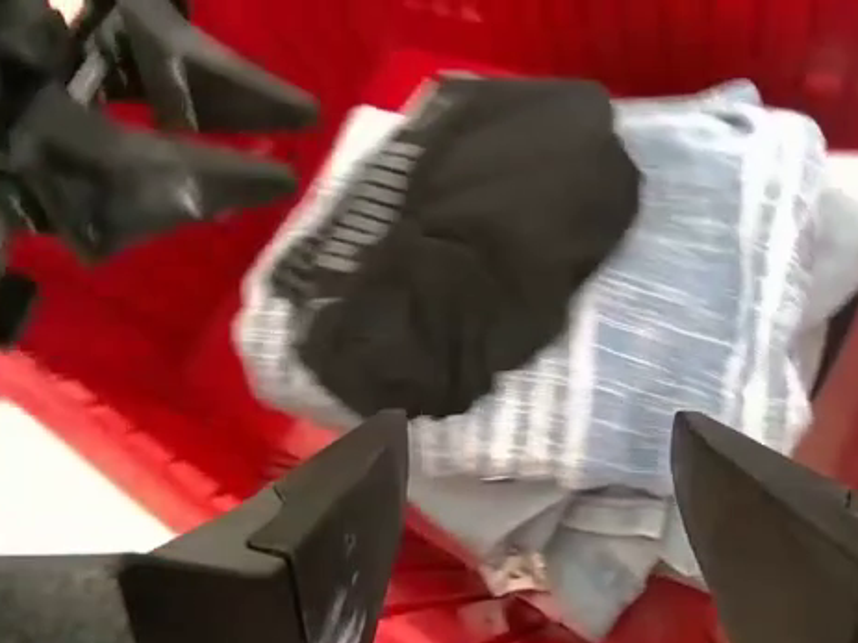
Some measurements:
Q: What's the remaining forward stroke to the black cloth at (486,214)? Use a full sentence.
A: Along the gripper's pointing direction, the black cloth at (486,214) lies ahead of the fingertips by 161mm.
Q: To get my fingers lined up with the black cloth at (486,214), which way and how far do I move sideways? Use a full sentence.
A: Centering the tool tip on the black cloth at (486,214) calls for a sideways translation of 11mm to the left.
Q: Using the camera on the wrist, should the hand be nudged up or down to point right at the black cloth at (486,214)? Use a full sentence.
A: In the gripper's camera frame, the direction toward the black cloth at (486,214) is up.
